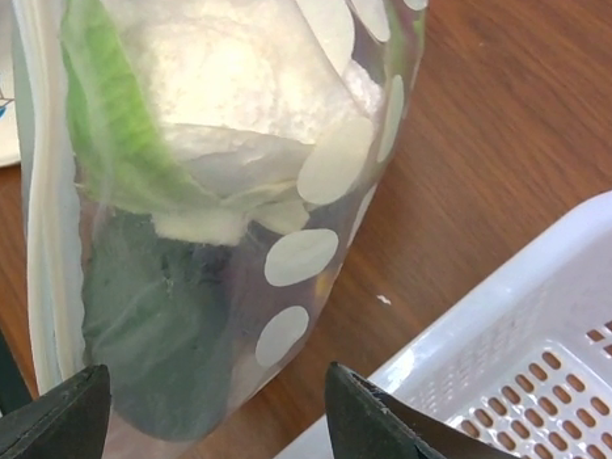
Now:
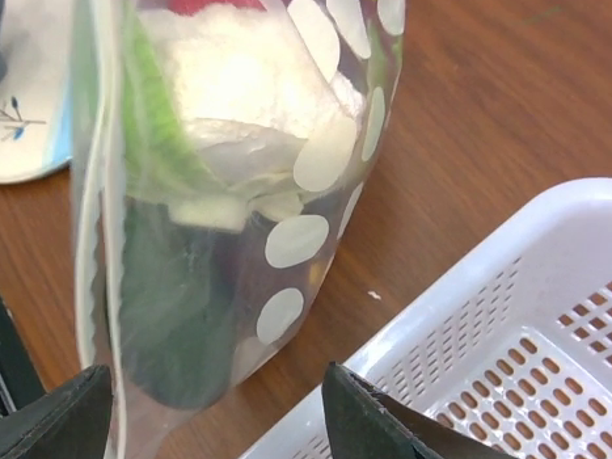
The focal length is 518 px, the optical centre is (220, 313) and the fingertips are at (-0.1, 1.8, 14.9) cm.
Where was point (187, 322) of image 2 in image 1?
[173, 355]
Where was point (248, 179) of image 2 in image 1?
[244, 191]
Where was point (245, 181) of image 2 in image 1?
[241, 194]
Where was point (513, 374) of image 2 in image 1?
[533, 391]
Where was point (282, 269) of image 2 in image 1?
[284, 287]
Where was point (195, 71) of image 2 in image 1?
[177, 65]
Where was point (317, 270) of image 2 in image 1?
[324, 282]
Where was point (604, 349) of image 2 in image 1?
out of view
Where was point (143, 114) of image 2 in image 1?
[103, 124]
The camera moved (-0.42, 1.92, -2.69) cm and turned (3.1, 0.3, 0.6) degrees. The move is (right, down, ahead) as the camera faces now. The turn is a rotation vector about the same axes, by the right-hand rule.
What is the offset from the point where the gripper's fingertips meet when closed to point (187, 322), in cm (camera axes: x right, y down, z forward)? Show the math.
Match in image 1: (173, 355)
Lens distortion: small
Without the rotation = (173, 355) rotated by (-3.1, -0.3, -0.6) degrees = (171, 384)
Disparity in y = 384 − 322 = 62 px
Pixels from centre = 384 − 313 = 71 px
Depth = (focal length × move down − pixels from centre × move ahead) / disparity = (518 × 1.92 − 71 × (-2.69)) / 62 = (994.56 − (-190.99)) / 62 = 1185.55 / 62 = 19.1 cm
Right of the camera = (x − centre x) × depth / focal length = (187 − 220) × 19.1 / 518 = -1.2 cm
Down from the camera = (y − centre y) × depth / focal length = (322 − 313) × 19.1 / 518 = 0.3 cm
From the fingertips = (right, down, depth) − fingertips = (-1.2, 0.3, 19.1) − (-0.1, 1.8, 14.9) = (-1.1, -1.5, 4.2) cm
Would closing now pinch that exact spot? no
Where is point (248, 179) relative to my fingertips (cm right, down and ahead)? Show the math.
Match in image 1: (244, 191)
Lens distortion: small
Without the rotation = (244, 191) rotated by (-3.1, -0.3, -0.6) degrees = (240, 220)
Disparity in y = 220 − 179 = 41 px
Pixels from centre = 220 − 313 = -93 px
Depth = (focal length × move down − pixels from centre × move ahead) / disparity = (518 × 1.92 − (-93) × (-2.69)) / 41 = (994.56 − 250.17) / 41 = 744.39 / 41 = 18.2 cm
Right of the camera = (x − centre x) × depth / focal length = (248 − 220) × 18.2 / 518 = 1.0 cm
Down from the camera = (y − centre y) × depth / focal length = (179 − 313) × 18.2 / 518 = -4.7 cm
From the fingertips = (right, down, depth) − fingertips = (1.0, -4.7, 18.2) − (-0.1, 1.8, 14.9) = (1.1, -6.5, 3.3) cm
Would closing now pinch that exact spot? no
